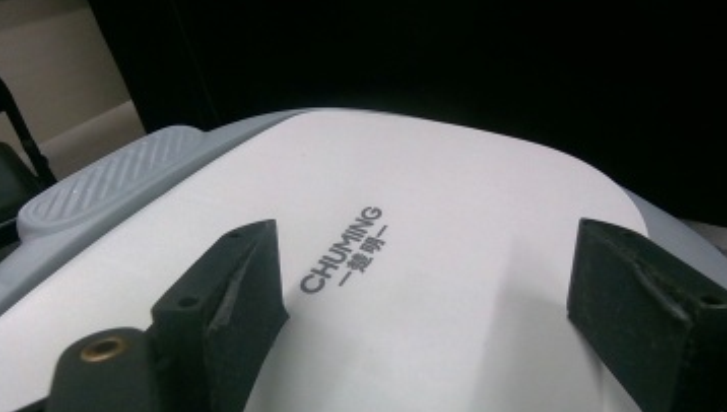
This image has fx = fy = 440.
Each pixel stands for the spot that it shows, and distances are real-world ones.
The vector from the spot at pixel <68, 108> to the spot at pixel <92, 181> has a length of 5.4 ft.
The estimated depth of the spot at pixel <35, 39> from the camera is 4.5 ft.
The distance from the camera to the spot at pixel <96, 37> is 5.0 ft.
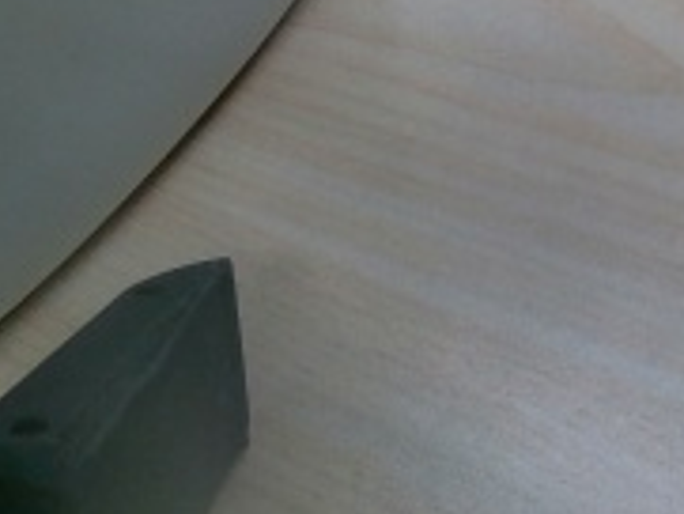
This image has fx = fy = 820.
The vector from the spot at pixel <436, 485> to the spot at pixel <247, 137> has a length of 0.2 ft.
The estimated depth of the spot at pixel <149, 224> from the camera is 0.4 ft.
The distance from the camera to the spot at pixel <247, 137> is 0.4 ft.
